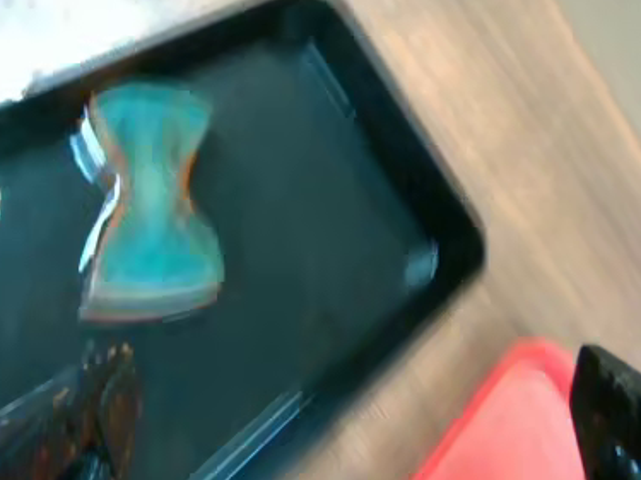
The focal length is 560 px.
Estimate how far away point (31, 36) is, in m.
0.255
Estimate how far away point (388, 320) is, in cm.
30.7
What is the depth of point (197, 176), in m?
0.277
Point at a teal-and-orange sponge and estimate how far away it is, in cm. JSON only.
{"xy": [154, 207], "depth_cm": 23.6}
